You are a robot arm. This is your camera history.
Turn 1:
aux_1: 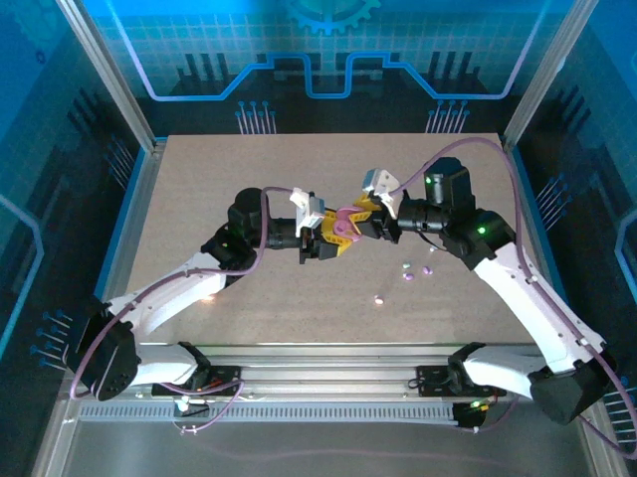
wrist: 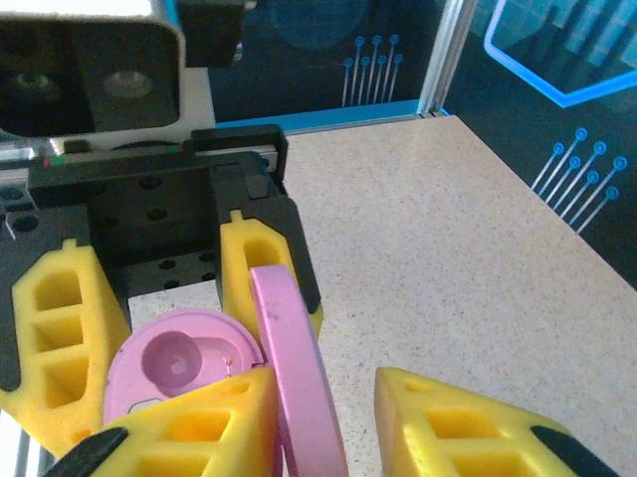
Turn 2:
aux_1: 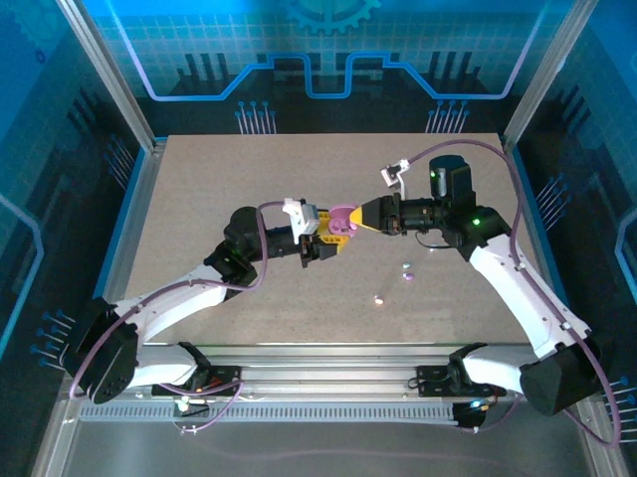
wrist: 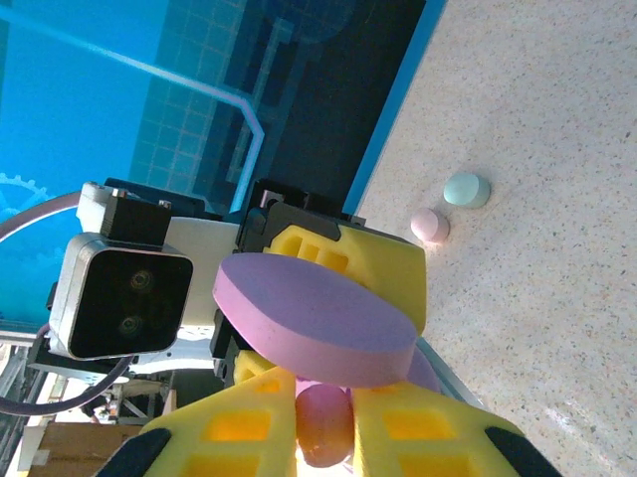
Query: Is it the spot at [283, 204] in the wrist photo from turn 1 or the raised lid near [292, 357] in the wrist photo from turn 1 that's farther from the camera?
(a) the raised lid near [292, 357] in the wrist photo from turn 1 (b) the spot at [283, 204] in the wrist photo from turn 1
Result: b
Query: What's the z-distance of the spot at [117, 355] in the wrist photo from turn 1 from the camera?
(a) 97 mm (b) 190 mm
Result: a
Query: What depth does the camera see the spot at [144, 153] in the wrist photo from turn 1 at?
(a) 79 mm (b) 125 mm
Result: b
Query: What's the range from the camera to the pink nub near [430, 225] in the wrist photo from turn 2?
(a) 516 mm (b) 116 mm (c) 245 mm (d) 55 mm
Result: a
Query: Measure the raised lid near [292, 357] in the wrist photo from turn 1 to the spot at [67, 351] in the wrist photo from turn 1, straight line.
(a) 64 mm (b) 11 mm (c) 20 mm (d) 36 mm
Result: a
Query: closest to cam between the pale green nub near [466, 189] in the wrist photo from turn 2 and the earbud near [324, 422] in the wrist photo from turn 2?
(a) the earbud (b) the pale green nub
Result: a
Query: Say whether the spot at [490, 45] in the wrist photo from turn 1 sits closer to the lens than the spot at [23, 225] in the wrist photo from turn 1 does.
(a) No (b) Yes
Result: a
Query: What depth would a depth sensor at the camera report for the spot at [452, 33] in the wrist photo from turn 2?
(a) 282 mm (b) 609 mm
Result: b
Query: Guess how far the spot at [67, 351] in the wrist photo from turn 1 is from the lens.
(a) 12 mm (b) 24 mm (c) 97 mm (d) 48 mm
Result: c
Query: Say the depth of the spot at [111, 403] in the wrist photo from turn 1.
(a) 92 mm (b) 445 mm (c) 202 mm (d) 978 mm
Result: a
